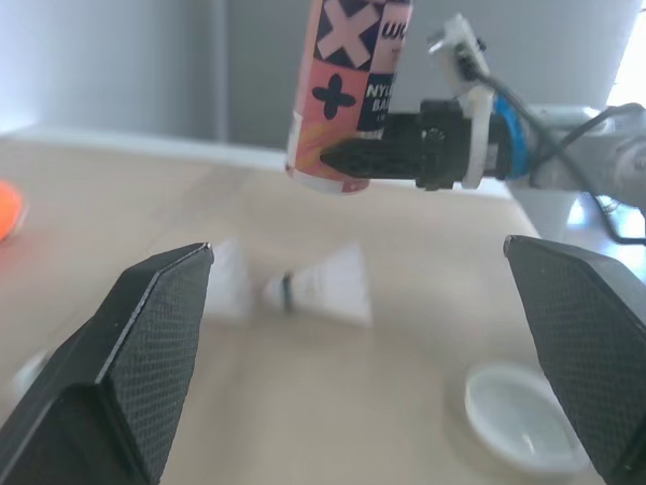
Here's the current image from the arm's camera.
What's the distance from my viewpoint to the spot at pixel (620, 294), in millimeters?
65 millimeters
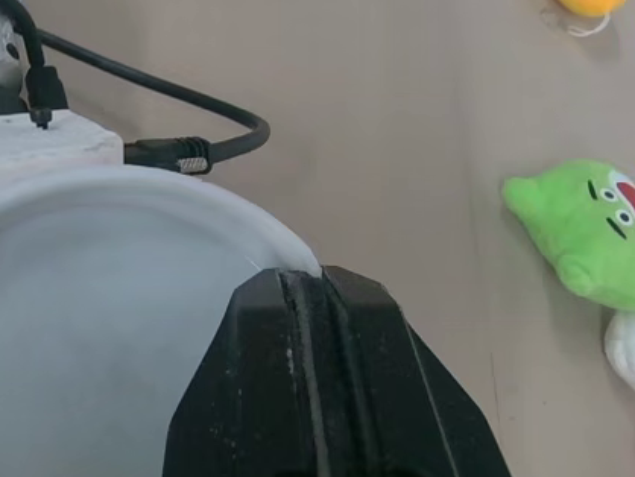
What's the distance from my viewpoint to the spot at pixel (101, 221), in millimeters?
93 millimeters
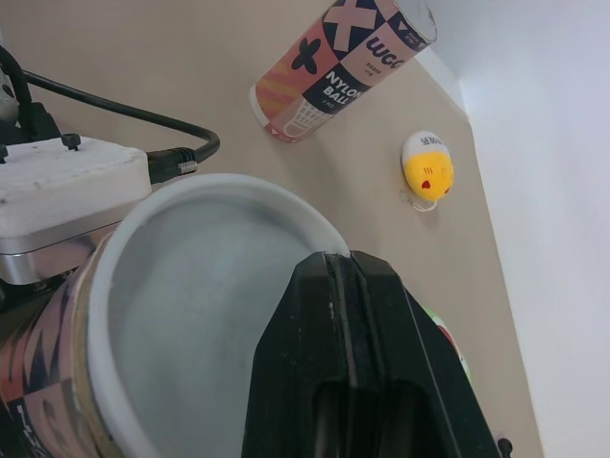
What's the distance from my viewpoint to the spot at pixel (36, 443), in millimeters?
98 millimeters
